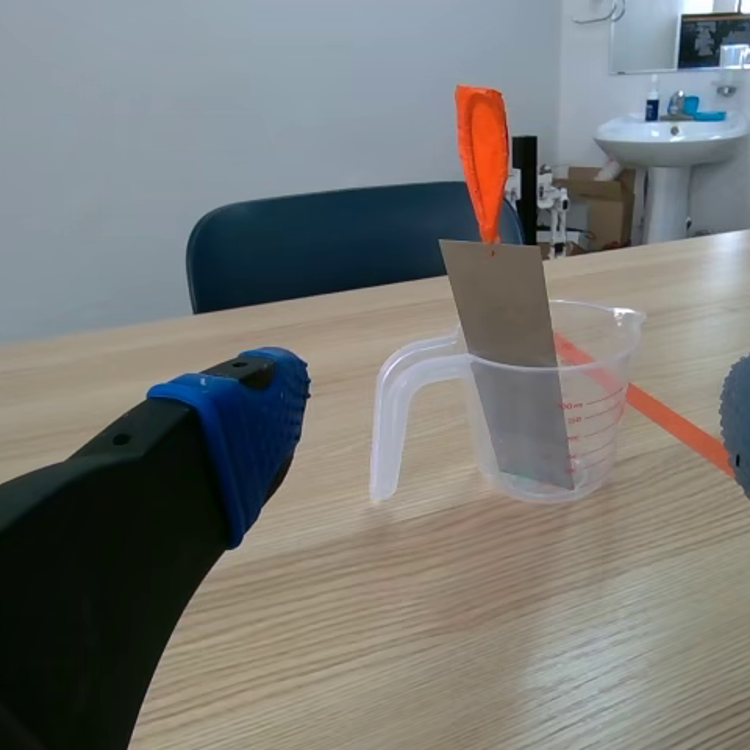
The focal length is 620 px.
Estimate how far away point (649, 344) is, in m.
0.51
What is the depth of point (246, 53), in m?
1.17
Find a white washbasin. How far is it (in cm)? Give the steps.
Location: (636, 141)
Edges: (596, 141), (742, 139)
Apparent size = sqrt((742 - 596)**2 + (141 - 139)**2) = 146 px
Real size ~ 50.0 cm
Distance = focal length * real size / apparent size = 620 * 50.0 / 146 = 212.3 cm
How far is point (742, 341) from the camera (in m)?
0.51
